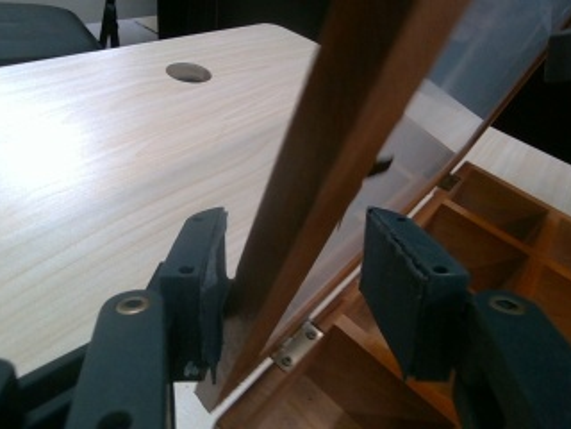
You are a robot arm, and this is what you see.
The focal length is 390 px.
Distance of the brass hinge seen at (295, 344) from the lens (centimetres)? A rough figure will do. Digits only. Answer: 16
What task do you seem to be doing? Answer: Opening or closing a wooden box's lid
Length of the straight line joining the brass hinge seen at (295, 344) and the surface at (288, 93) (centimetres)? A rough figure will do. Digits only. Answer: 33
What depth does the camera see the surface at (288, 93) at (centimetres)? A rough figure will do. Digits only. Answer: 43
Distance to the surface at (88, 61) exceeds distance to the surface at (159, 408) by how much (centimetres)? A rough figure will do. Digits only. Answer: 34
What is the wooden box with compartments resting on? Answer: It is resting on a light wood-grain table.
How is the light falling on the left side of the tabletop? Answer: A bright, washed-out glare
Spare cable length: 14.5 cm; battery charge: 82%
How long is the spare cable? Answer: 14.5 cm
